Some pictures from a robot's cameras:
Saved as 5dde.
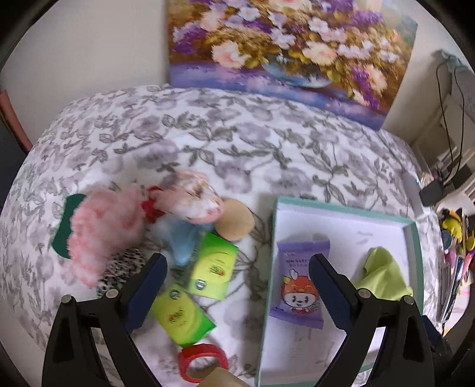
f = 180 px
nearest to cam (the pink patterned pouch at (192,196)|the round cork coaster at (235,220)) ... The pink patterned pouch.
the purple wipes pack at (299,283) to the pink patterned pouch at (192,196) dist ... 6 in.
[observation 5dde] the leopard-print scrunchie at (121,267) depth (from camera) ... 6 in.
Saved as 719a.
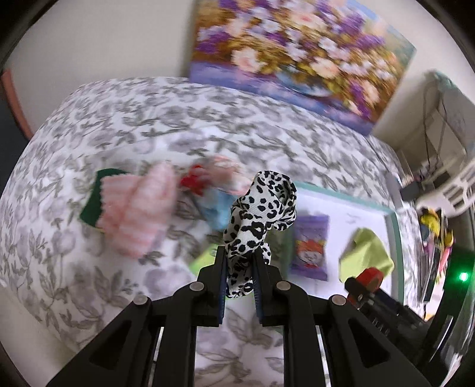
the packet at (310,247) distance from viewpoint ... 9 in.
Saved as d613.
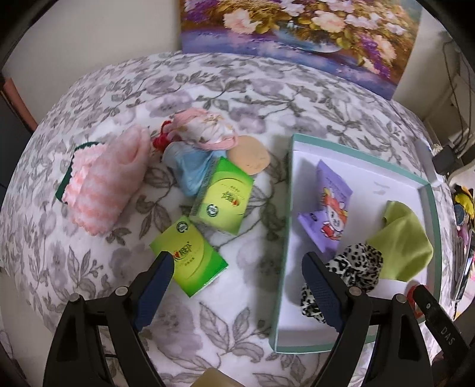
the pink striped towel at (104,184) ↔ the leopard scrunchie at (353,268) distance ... 10 in.
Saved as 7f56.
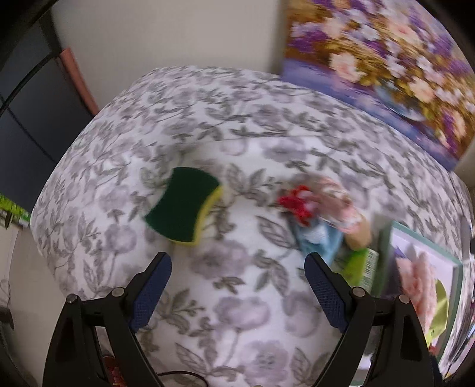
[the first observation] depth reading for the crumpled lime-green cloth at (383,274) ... 7 in.
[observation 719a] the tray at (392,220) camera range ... 12 in.
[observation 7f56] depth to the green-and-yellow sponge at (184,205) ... 9 in.
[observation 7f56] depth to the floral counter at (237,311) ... 7 in.
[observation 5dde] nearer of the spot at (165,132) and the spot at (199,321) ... The spot at (199,321).
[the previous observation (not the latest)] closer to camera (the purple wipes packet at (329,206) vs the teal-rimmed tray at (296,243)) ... The purple wipes packet.
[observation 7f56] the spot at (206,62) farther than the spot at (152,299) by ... 15 in.
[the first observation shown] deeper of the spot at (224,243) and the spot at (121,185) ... The spot at (121,185).
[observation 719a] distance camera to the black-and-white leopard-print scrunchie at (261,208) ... 5 in.
